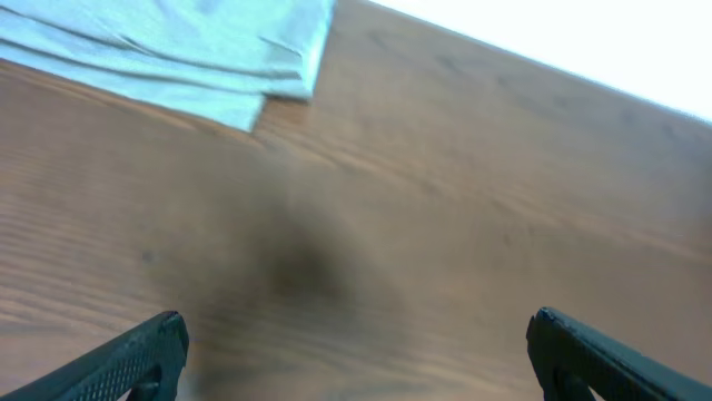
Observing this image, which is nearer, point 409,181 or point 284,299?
point 284,299

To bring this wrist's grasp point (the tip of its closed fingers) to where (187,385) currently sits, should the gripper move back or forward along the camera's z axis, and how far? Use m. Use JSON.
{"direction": "forward", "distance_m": 0.125}

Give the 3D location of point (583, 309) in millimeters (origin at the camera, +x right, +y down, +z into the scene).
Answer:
(217, 104, 345)

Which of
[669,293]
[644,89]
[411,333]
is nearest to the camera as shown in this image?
[411,333]

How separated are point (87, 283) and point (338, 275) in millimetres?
171

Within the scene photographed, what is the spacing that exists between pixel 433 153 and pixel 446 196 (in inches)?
2.25

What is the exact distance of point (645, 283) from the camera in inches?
15.37

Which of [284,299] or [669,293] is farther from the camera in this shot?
[669,293]

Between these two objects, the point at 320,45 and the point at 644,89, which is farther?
the point at 644,89

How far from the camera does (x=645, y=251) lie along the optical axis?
0.419m

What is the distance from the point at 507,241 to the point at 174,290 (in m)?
0.302

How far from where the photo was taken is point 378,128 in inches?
15.58

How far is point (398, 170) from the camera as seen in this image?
14.59 inches

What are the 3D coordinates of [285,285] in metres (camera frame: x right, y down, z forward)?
(-0.055, 0.063, 0.272)

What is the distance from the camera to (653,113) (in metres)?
0.630

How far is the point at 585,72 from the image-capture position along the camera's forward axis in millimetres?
612

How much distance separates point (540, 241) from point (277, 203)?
27.1 centimetres

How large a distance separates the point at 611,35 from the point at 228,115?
0.586 m

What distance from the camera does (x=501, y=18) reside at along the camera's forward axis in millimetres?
549

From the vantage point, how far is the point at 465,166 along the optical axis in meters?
0.404

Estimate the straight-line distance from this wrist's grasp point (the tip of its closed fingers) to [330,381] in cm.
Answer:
17.5

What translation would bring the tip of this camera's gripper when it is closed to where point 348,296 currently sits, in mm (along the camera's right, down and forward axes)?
(-7, 41, 187)

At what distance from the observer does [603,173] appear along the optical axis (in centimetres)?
47.9

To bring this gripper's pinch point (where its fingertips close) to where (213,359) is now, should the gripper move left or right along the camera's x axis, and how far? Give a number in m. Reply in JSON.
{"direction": "left", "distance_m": 0.093}

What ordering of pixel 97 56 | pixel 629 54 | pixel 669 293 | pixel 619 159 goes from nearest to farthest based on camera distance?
pixel 97 56, pixel 669 293, pixel 619 159, pixel 629 54

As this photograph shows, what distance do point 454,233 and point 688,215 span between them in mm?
382

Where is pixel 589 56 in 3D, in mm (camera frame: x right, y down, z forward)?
(378, -238, 587)
